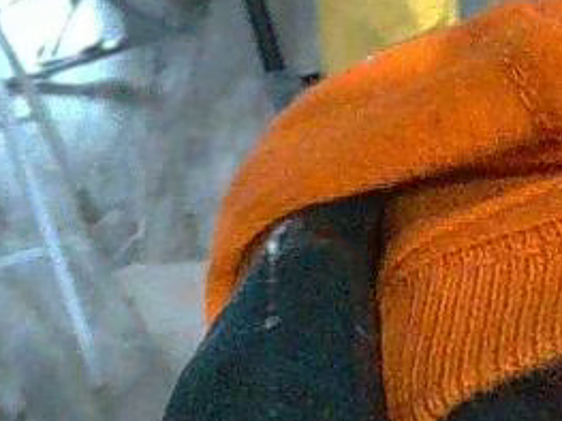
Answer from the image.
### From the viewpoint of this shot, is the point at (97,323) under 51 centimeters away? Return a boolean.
False

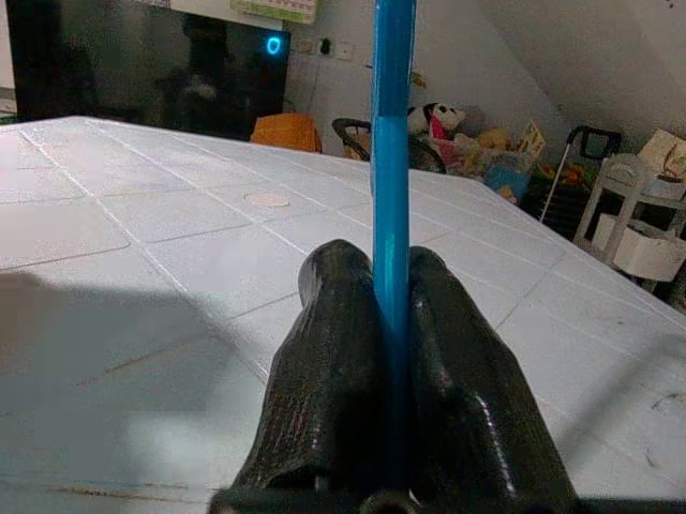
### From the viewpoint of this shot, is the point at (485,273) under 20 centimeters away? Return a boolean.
False

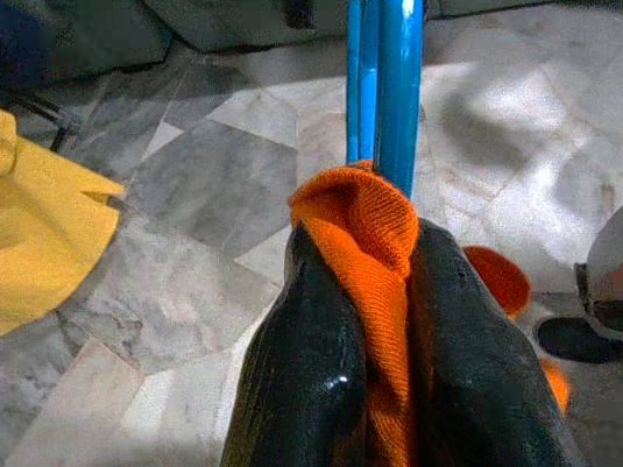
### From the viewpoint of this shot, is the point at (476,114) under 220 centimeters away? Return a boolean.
True

